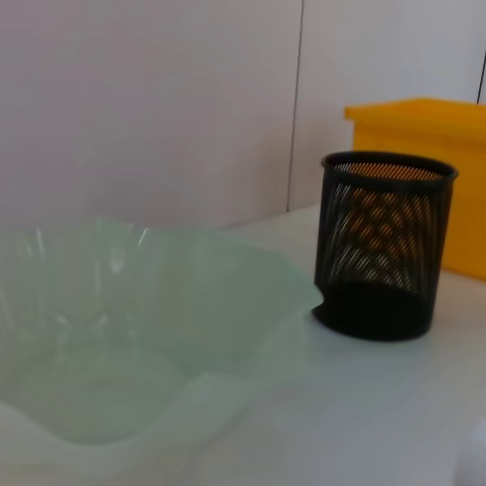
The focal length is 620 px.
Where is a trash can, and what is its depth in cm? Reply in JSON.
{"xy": [379, 294], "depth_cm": 37.0}
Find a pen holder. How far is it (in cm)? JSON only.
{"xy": [384, 243], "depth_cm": 36.0}
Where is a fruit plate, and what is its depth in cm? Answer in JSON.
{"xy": [252, 294], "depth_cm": 36.3}
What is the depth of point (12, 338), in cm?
34.1
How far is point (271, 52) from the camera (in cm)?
55.1
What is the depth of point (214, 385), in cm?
31.1
